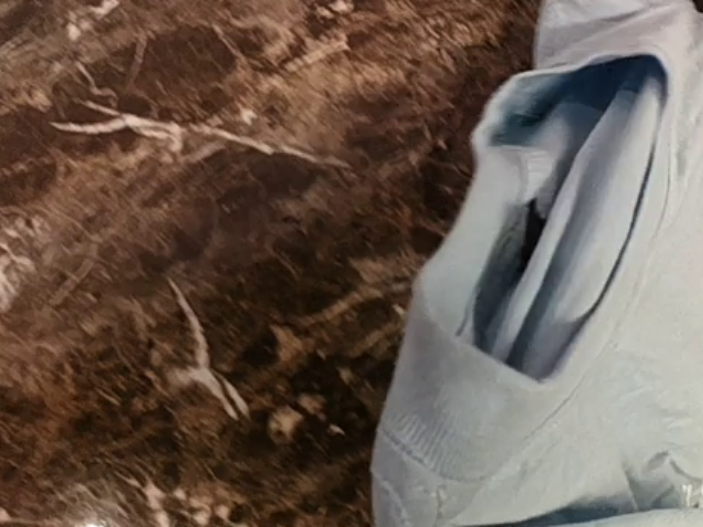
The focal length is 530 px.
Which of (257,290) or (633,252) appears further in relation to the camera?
(257,290)

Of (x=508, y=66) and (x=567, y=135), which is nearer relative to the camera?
(x=567, y=135)

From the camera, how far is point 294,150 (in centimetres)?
27.0

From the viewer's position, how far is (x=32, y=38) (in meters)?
0.28

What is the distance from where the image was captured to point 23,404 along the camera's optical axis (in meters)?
0.20

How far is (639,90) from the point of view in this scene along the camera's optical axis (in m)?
0.18

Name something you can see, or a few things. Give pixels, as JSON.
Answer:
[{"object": "fabric", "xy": [644, 355]}]

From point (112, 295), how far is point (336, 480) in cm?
13.2

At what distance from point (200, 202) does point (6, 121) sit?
0.14 m

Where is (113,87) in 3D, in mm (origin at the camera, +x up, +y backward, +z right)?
(101, -273, -139)

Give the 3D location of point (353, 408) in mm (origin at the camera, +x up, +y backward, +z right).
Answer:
(-64, -225, 1)

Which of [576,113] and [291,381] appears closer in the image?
[576,113]

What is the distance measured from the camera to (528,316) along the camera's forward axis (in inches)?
5.84

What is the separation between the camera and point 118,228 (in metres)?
0.24

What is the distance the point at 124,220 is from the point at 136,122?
0.196 feet

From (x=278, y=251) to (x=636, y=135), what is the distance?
6.50 inches

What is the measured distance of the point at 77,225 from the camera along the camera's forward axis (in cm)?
24.0

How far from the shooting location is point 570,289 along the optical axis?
148 millimetres
